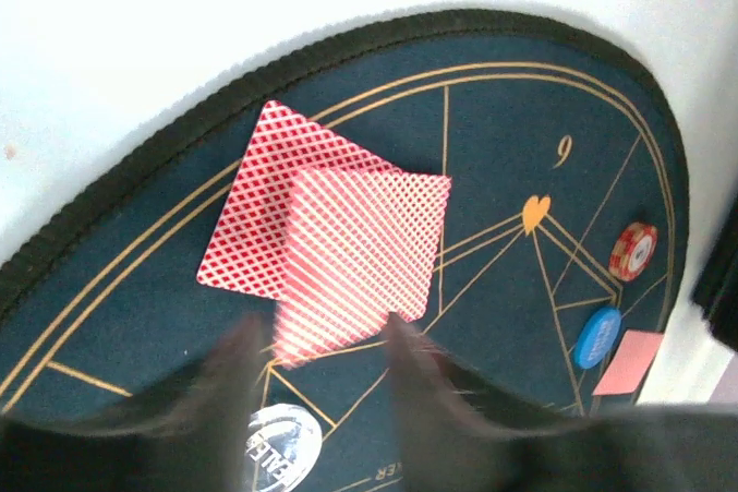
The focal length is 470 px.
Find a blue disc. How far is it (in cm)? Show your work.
Location: (602, 327)
Endpoints: (584, 368), (611, 307)
Apparent size = sqrt((611 - 584)**2 + (368 - 307)**2) = 67 px
Real size ~ 5.1 cm
Depth = focal length * real size / apparent size = 470 * 5.1 / 67 = 35.8 cm
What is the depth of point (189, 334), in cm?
16.0
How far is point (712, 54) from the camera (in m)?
0.30
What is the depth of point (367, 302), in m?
0.19
